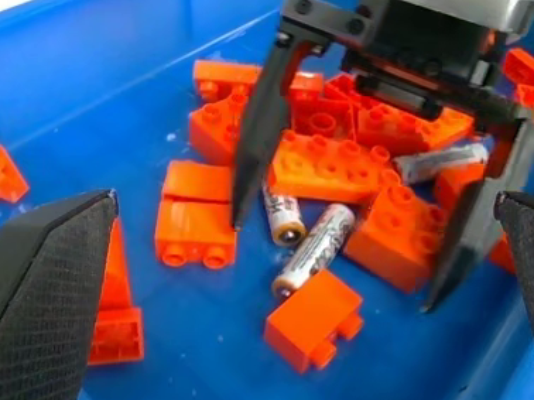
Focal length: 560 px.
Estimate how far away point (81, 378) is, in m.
0.083
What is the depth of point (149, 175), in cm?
25.1
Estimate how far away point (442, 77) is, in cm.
18.4
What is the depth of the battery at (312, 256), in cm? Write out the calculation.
Real size: about 4.5 cm
Opposite edges: (282, 299), (347, 208)
Size in pixels = sqrt((347 - 282)^2 + (299 - 208)^2) = 112 px
Distance from the camera = focal length * real size / size in pixels = 560 * 4.5 / 112 = 22.5 cm
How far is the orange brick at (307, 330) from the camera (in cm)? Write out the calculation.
Real size: about 3.3 cm
Opposite edges: (282, 357), (348, 287)
Size in pixels = sqrt((348 - 282)^2 + (357 - 287)^2) = 96 px
Distance from the camera = focal length * real size / size in pixels = 560 * 3.3 / 96 = 19.2 cm
